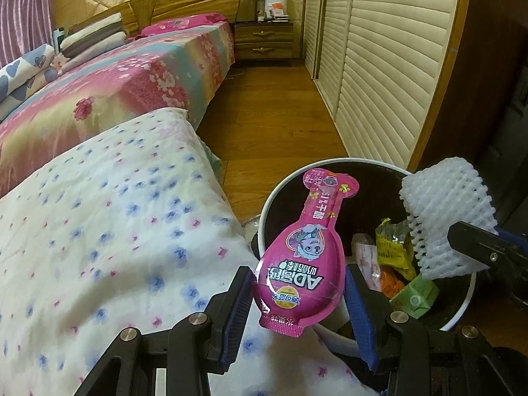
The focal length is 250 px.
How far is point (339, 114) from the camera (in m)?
1.30
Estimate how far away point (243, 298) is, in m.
0.09
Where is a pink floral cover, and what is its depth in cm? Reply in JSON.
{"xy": [136, 75], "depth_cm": 49.1}
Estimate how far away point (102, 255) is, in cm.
15.6
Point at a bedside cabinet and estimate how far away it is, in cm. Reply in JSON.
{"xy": [265, 38], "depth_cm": 193.6}
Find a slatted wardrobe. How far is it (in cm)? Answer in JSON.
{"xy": [382, 55], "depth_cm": 69.9}
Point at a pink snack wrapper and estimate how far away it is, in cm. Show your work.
Location: (307, 255)
Endpoints: (269, 245), (345, 260)
Size in pixels = √((345 - 269)² + (260 - 245)²) = 77 px
Real size ≈ 3.7 cm
Distance from the camera = focal length · real size / size in pixels = 250 · 3.7 / 77 = 12.0 cm
